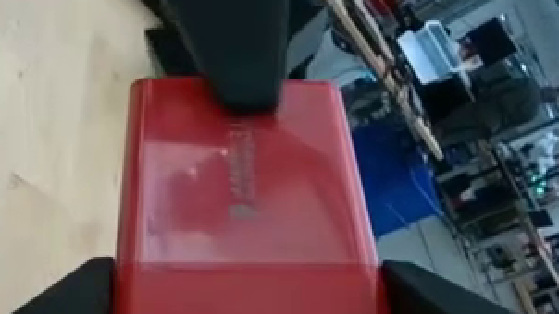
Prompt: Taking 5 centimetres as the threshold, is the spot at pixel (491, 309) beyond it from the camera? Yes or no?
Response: yes

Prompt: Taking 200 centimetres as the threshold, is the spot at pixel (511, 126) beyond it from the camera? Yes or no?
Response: yes

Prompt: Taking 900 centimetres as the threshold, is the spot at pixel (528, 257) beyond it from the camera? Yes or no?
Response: no

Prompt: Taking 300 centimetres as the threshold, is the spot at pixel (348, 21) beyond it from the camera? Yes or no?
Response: no

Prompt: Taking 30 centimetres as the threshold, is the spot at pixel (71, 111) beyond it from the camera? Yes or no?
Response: yes

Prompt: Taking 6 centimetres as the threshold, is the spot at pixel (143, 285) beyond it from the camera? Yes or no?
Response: yes

